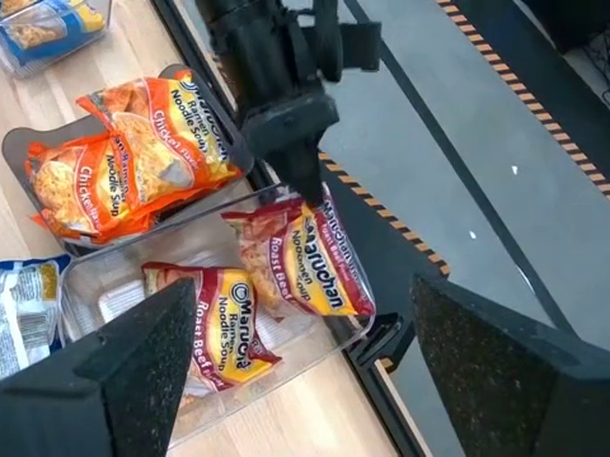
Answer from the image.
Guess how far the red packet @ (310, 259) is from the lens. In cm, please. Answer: Somewhere near 34.2 centimeters.
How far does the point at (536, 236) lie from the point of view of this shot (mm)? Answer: Somewhere near 1866 millimeters.
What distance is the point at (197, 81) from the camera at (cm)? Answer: Depth: 41.1 centimeters.
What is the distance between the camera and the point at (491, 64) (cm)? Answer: About 210.2 centimeters from the camera.
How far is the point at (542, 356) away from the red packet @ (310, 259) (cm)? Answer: Straight line: 27.7 centimeters.
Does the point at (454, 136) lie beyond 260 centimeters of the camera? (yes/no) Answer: No
